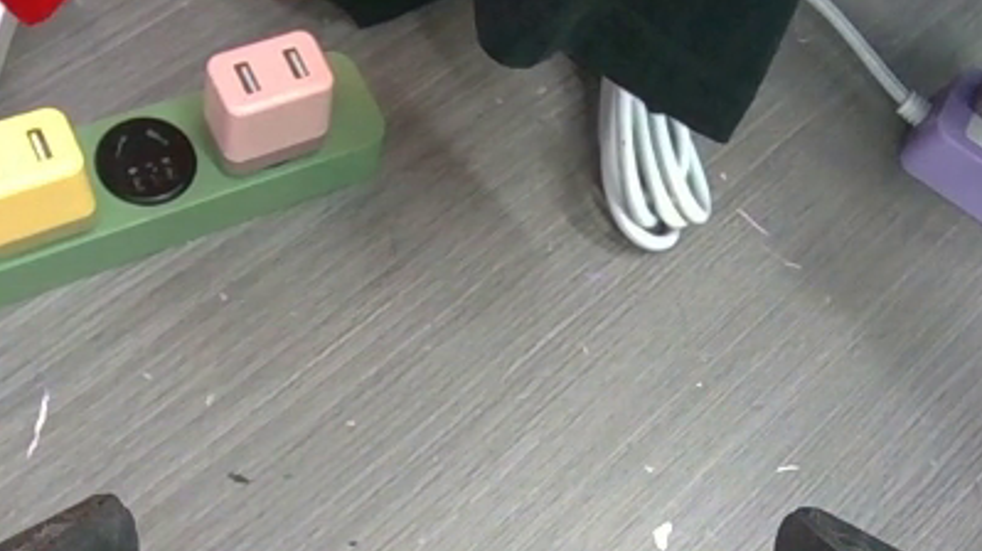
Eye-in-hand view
Quick one: depth of the pink plug at (271, 77)? A rough figure will do. Answer: The depth is 359 mm.
Checking: how far is the pink plug at (271, 77) from the yellow plug at (11, 163)? A rough figure will do. Answer: Straight line: 89 mm.
will need to grip the pink plug at (271, 77), how wide is it
A rough figure will do. Answer: Just about 45 mm.
